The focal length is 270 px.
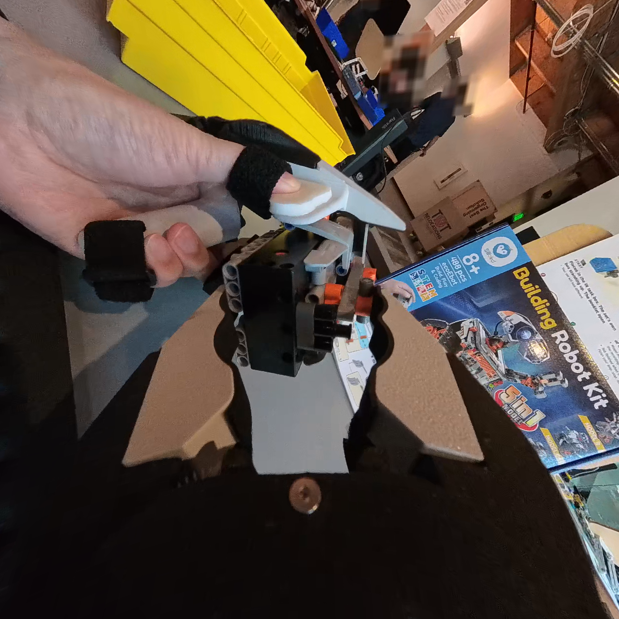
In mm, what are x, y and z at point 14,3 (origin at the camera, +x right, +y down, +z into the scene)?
(-219, -227, 198)

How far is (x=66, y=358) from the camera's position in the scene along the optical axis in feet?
0.41

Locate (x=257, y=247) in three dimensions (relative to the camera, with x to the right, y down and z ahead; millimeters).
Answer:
(-25, -30, 132)

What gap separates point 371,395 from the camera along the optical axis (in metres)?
0.07

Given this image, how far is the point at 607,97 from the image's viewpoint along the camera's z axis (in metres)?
4.14

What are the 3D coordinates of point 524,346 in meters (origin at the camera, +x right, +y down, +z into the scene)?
(0.292, 0.049, 0.366)

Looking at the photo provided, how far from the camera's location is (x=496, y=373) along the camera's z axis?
0.37m

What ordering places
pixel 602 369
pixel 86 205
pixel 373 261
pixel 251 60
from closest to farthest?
pixel 86 205
pixel 251 60
pixel 602 369
pixel 373 261

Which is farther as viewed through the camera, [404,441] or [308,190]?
[308,190]

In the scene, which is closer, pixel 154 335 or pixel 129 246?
pixel 129 246

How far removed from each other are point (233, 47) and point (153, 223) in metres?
0.25

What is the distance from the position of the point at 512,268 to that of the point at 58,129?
47.5cm

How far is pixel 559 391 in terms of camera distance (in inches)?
13.80

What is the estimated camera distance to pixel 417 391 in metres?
0.07

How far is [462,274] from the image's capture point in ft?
1.30

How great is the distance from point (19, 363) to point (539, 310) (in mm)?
503

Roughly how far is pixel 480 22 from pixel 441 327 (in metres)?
7.08

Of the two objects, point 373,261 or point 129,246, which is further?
point 373,261

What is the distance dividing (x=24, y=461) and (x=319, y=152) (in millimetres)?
425

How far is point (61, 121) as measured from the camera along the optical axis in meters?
0.10

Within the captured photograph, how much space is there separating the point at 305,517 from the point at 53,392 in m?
0.13

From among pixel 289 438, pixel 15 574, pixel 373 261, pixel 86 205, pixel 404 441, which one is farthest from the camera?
pixel 373 261

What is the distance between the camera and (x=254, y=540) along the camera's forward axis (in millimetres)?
45
